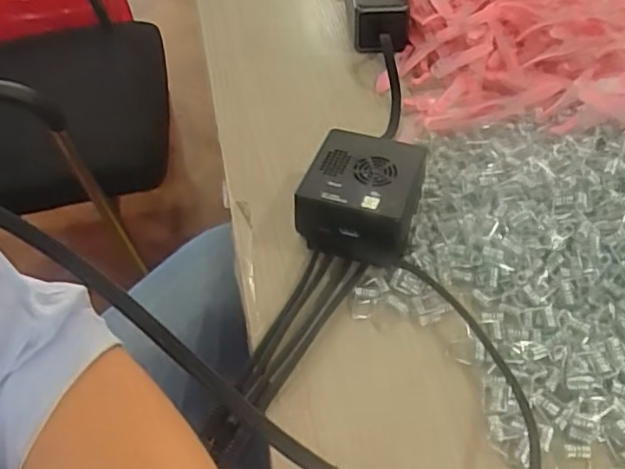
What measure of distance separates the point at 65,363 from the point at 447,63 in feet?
1.318

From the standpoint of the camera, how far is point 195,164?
5.518 ft

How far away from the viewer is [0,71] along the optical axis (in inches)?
52.83

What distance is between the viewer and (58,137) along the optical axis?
2.915 ft

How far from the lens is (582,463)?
0.316 m

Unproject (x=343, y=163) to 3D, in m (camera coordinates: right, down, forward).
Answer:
(0.022, -0.049, 0.415)

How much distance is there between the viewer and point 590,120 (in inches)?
17.59

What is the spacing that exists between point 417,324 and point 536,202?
0.119 meters

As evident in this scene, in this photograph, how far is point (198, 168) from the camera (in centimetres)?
168.3

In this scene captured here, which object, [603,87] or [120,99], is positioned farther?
[120,99]

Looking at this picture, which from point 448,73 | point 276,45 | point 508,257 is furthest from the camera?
point 276,45

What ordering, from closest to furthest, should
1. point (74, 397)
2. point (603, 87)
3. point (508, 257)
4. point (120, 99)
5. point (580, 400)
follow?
point (74, 397) < point (580, 400) < point (508, 257) < point (603, 87) < point (120, 99)

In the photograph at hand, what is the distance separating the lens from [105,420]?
0.295 metres

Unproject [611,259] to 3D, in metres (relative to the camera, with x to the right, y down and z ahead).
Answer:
(0.190, 0.016, 0.374)

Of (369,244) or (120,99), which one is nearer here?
(369,244)

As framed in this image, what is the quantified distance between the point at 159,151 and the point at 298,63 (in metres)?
0.750

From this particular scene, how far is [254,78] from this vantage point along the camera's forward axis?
0.593m

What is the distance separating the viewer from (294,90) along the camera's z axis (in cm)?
57.5

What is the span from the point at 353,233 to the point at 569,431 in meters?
0.173

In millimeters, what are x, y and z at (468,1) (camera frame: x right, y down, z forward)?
(152, -227, 569)

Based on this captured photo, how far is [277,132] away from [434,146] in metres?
0.133

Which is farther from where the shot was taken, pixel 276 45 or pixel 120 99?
pixel 120 99

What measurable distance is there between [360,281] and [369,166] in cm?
7.9
